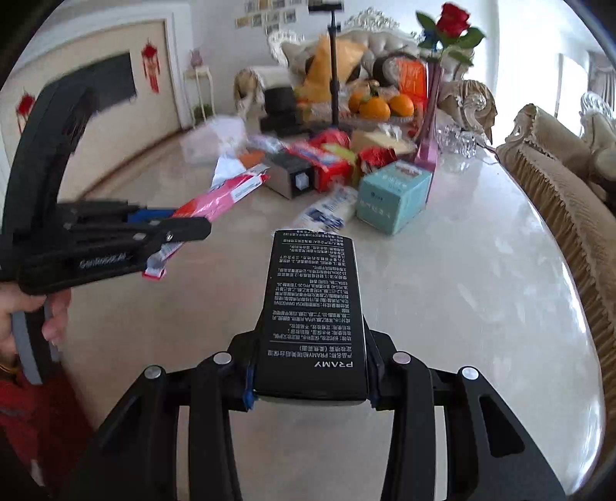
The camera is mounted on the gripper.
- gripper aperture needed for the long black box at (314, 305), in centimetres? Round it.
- 4 centimetres
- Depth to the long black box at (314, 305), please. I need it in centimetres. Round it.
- 9 centimetres
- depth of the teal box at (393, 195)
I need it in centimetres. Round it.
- 20 centimetres
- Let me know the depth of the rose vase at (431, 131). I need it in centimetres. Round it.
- 40 centimetres
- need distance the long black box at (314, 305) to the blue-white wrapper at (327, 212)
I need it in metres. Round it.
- 0.15 metres
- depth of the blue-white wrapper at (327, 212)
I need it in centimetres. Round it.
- 23 centimetres
